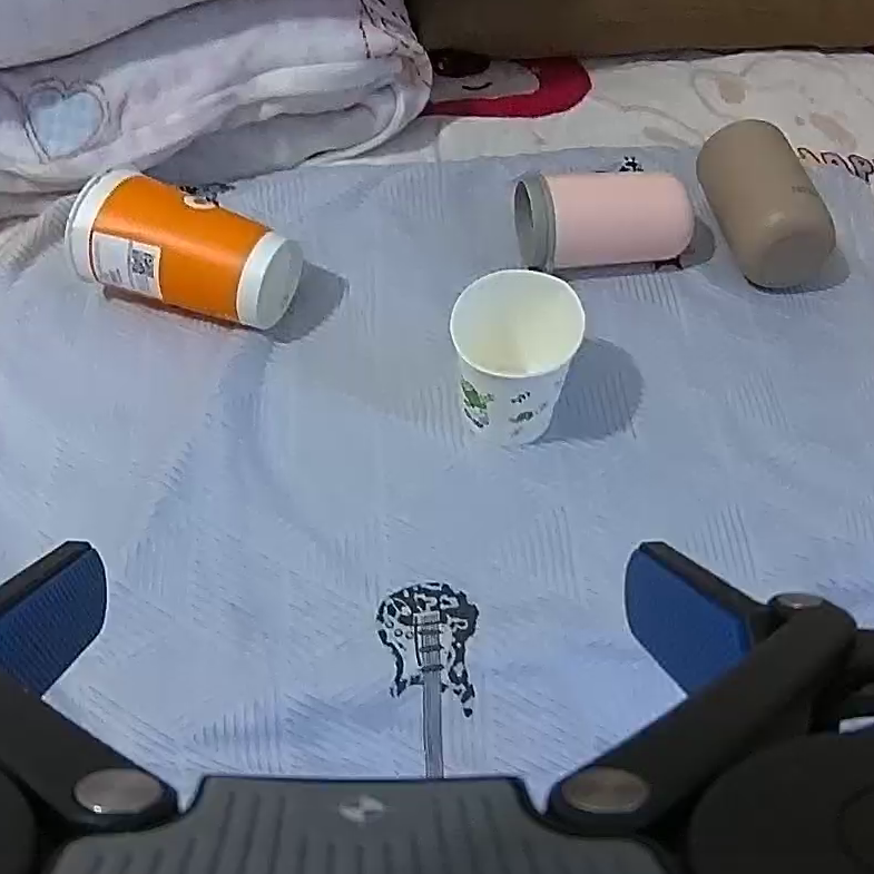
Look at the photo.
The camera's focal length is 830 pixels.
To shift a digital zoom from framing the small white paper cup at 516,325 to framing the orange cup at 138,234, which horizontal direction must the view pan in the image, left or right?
left
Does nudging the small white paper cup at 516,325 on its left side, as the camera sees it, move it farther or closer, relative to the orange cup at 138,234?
farther
